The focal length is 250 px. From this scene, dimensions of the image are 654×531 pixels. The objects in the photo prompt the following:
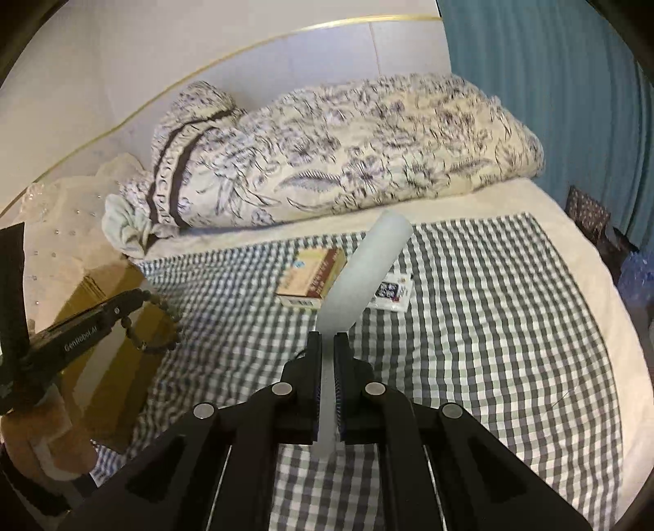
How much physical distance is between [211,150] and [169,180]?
0.133m

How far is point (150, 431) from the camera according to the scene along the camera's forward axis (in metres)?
0.242

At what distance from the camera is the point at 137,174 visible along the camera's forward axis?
129.1 centimetres

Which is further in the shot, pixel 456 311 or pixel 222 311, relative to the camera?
pixel 222 311

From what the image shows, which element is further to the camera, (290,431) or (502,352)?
(502,352)

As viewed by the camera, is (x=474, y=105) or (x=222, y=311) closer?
(x=222, y=311)

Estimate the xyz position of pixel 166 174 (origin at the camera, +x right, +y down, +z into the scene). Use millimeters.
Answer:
(-414, -257, 517)

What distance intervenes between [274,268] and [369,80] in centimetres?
65.0

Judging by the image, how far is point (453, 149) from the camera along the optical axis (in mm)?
453

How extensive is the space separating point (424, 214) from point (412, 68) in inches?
34.82

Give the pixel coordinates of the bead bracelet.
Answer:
(163, 322)

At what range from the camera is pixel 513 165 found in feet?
1.457

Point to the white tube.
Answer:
(359,278)

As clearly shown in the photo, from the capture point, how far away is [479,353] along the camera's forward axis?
0.245 m

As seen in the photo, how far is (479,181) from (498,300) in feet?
1.042

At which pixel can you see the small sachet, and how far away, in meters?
(392,292), 0.341 meters

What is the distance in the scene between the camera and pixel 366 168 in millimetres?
476

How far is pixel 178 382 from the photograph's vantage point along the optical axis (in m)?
0.301

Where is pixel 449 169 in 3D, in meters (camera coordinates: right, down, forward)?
(0.261, -0.222, 0.457)

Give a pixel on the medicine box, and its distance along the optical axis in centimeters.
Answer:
[306,273], 37.5 centimeters

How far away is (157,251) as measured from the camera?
0.669m
